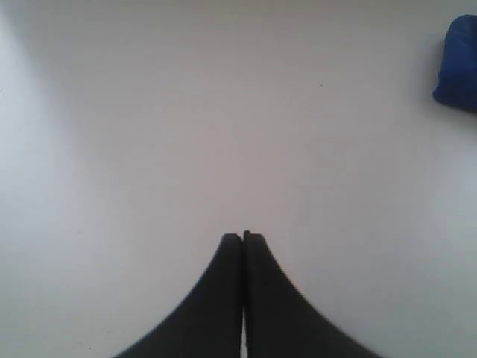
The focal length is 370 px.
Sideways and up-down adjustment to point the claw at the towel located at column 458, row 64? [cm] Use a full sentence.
Aiming the tool tip at the towel without moving forward requires 20.4 centimeters to the right and 3.6 centimeters up.
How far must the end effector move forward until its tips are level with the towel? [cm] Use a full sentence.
The towel lies ahead of the gripper tips, along the gripper axis, by 25.4 centimeters.
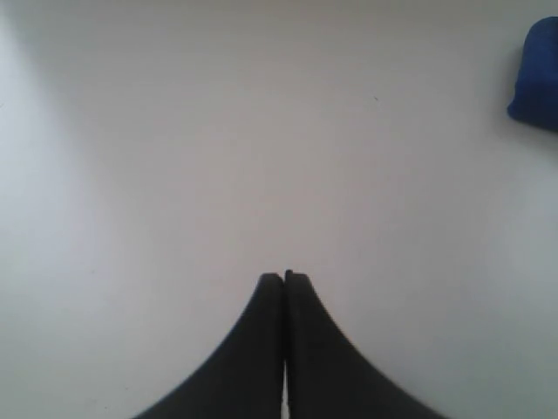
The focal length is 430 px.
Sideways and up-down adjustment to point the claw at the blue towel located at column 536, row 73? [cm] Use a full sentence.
Aiming the tool tip at the blue towel without moving forward requires 19.7 centimeters to the right and 3.9 centimeters up.
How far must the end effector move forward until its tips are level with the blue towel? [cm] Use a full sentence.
The blue towel lies ahead of the gripper tips, along the gripper axis, by 24.1 centimeters.
